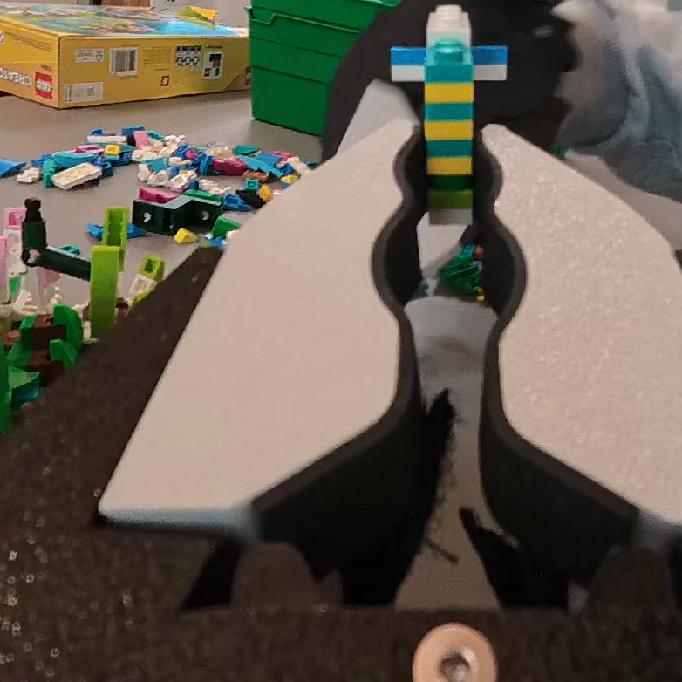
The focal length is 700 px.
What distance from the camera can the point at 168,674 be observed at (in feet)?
0.19

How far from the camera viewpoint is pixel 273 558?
6.6 cm

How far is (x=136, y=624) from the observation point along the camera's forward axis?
0.214ft

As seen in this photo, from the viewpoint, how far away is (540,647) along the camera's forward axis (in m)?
0.06

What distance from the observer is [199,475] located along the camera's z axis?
0.07 metres

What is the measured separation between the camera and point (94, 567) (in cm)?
6.9
